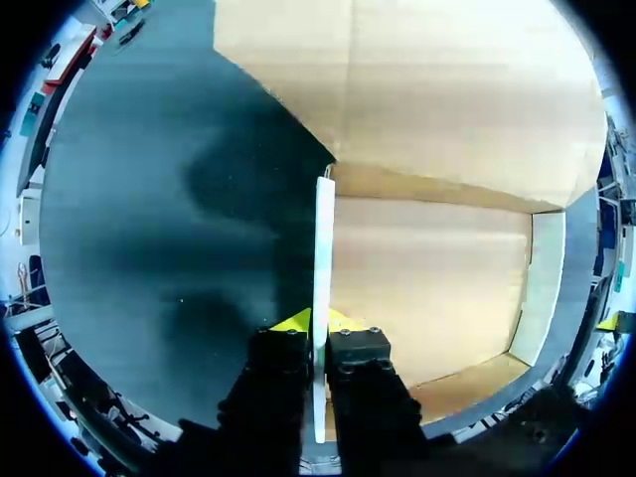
Work out how far the spot at pixel (304, 176) is from the camera's viewpoint. Report lengths in inches.
4.4 inches
Estimate the distance between the camera and the spot at pixel (202, 169). Report lengths in inches.
4.3 inches
The spot at pixel (214, 339) is how far from the camera, in inches?
4.4 inches
Quick one: depth of the spot at pixel (400, 265), in inches?
4.5 inches
i need the depth for the spot at pixel (323, 84)
Report lengths in inches.
4.2 inches
Estimate depth: the spot at pixel (271, 324). Report lengths in inches.
4.4 inches
Can you tell how far the spot at pixel (237, 146) is from the camera, in inches?
4.3 inches
